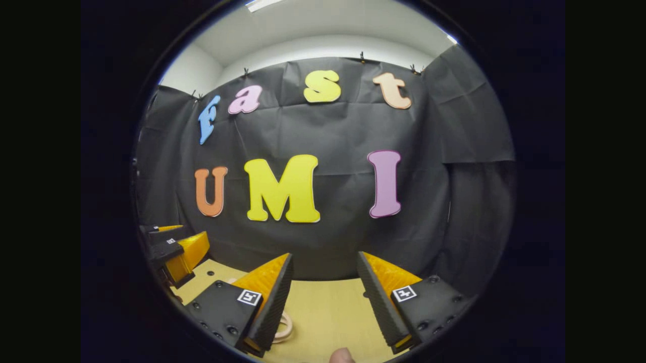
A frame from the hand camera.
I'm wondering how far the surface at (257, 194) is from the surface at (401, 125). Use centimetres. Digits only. 79.4
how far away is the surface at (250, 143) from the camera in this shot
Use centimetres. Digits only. 73.7
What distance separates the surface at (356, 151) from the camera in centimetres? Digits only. 68.3
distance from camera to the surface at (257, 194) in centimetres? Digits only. 74.7
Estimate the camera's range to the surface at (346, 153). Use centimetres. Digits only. 68.4
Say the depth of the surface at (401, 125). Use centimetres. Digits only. 67.2
